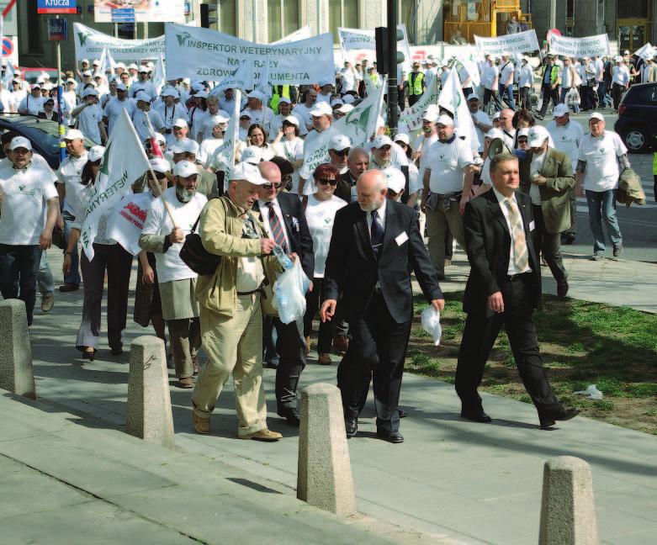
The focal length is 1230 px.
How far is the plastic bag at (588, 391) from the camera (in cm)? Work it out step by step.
Edge pixels: (574, 392), (601, 399)
True size ≈ 21.5 cm
Size in pixels = √((601 − 574)² + (399 − 392)²) = 28 px
Distance = focal length × true size ÷ size in pixels = 1230 × 21.5 ÷ 28 = 944.5 cm
